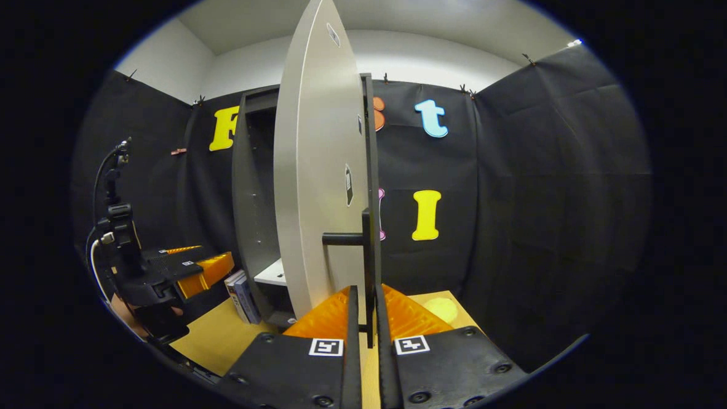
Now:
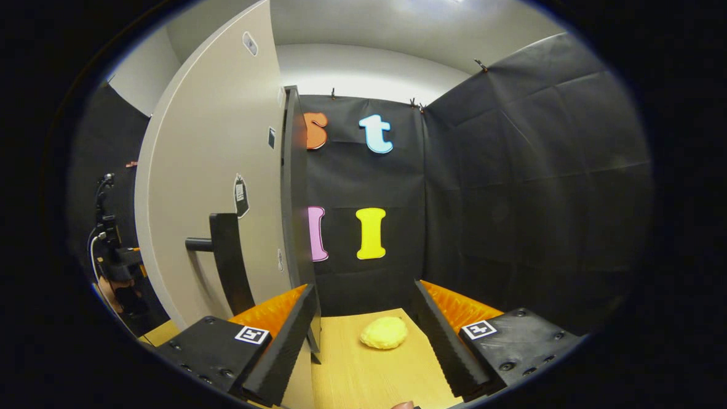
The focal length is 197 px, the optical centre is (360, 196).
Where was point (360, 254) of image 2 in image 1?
[415, 235]
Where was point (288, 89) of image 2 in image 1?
[363, 77]
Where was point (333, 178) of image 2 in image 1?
[392, 160]
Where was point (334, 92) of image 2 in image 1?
[387, 76]
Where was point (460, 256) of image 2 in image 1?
[508, 242]
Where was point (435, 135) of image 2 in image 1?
[487, 122]
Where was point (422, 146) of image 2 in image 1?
[475, 132]
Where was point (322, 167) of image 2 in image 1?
[382, 150]
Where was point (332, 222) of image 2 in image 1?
[391, 203]
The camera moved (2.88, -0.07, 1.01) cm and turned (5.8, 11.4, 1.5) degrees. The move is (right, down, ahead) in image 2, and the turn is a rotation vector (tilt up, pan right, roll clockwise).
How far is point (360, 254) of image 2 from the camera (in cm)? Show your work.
In image 1: (415, 235)
Lens distortion: too large to triangulate
Depth ≈ 28.8 cm
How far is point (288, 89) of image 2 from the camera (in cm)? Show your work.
In image 1: (363, 77)
Lens distortion: too large to triangulate
Depth ≈ 12.0 cm
